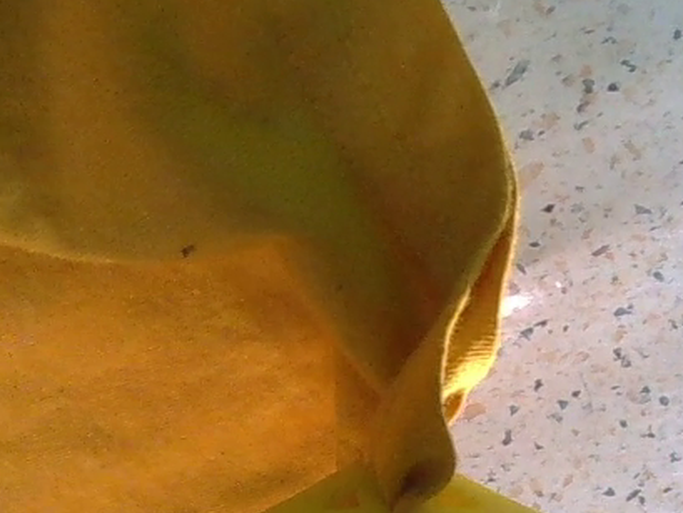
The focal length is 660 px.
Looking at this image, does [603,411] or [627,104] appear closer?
[627,104]

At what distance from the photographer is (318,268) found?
104 millimetres

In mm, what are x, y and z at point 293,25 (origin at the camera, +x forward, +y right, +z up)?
(95, -7, 33)

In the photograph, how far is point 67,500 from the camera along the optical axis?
122mm

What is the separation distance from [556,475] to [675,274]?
48 mm

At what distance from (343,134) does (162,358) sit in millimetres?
49

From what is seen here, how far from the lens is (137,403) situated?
116 millimetres

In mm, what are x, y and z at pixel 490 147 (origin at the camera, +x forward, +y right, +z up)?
(100, 23, 17)

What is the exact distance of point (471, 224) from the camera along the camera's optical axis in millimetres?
103

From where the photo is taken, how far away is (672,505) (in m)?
0.139

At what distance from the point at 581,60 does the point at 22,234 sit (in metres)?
0.090

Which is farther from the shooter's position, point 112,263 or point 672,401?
point 672,401

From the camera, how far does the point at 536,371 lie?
123 millimetres

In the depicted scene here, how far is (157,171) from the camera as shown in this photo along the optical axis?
99 millimetres

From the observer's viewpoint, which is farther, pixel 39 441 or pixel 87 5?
pixel 39 441

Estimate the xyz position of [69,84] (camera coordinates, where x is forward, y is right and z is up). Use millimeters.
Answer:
(95, -38, 24)

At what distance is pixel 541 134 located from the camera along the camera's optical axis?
0.346ft

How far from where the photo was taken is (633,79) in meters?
0.103

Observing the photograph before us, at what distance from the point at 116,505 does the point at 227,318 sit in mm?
43
